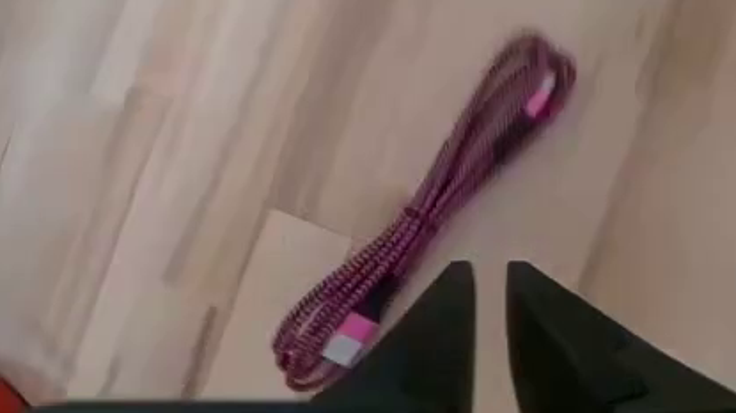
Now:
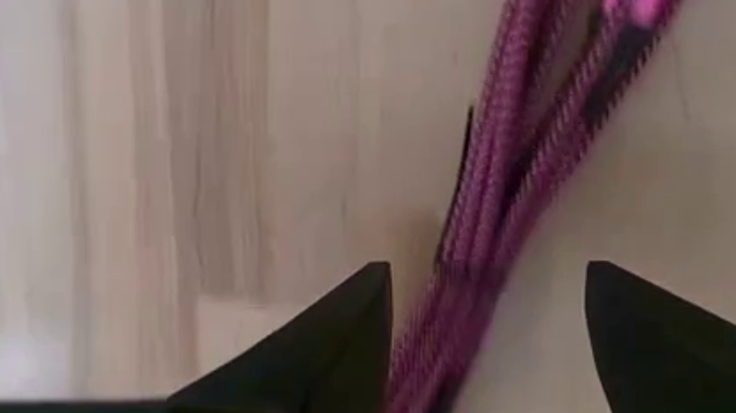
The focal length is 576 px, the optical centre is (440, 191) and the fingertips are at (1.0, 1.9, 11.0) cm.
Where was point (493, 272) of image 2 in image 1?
[430, 220]
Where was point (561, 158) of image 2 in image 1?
[476, 174]
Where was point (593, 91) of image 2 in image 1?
[499, 141]
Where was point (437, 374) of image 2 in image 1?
[383, 267]
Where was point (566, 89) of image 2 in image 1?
[488, 142]
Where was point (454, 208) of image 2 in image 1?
[420, 188]
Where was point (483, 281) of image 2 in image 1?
[424, 222]
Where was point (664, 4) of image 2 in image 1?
[543, 109]
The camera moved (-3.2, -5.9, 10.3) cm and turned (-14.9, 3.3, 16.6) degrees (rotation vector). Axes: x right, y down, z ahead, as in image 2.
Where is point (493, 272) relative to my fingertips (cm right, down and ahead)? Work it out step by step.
In image 1: (430, 220)
Lens distortion: small
Corrected for the turn = (430, 220) rotated by (14.9, -3.3, -16.6) degrees = (383, 77)
Disparity in y = 77 − 272 = -195 px
Pixels from centre = 77 − 191 = -114 px
Depth = (focal length × move down − pixels from centre × move ahead) / disparity = (576 × (-5.9) − (-114) × 10.3) / (-195) = (-3398.4 − (-1174.2)) / (-195) = -2224.2 / (-195) = 11.4 cm
Right of the camera = (x − centre x) × depth / focal length = (493 − 440) × 11.4 / 576 = 1.0 cm
Down from the camera = (y − centre y) × depth / focal length = (272 − 191) × 11.4 / 576 = 1.6 cm
From the fingertips = (right, down, depth) − fingertips = (1.0, 1.6, 11.4) − (1.0, 1.9, 11.0) = (0.0, -0.3, 0.4) cm
Would closing now pinch that exact spot? maybe
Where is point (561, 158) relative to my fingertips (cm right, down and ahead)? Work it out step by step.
In image 1: (476, 174)
Lens distortion: small
Corrected for the turn = (476, 174) rotated by (14.9, -3.3, -16.6) degrees = (415, 16)
Disparity in x = 415 − 561 = -146 px
Pixels from centre = 415 − 440 = -25 px
Depth = (focal length × move right − pixels from centre × move ahead) / disparity = (576 × (-3.2) − (-25) × 10.3) / (-146) = (-1843.2 − (-257.5)) / (-146) = -1585.7 / (-146) = 10.9 cm
Right of the camera = (x − centre x) × depth / focal length = (561 − 440) × 10.9 / 576 = 2.3 cm
Down from the camera = (y − centre y) × depth / focal length = (158 − 191) × 10.9 / 576 = -0.6 cm
From the fingertips = (right, down, depth) − fingertips = (2.3, -0.6, 10.9) − (1.0, 1.9, 11.0) = (1.3, -2.5, -0.1) cm
Would closing now pinch that exact spot? no
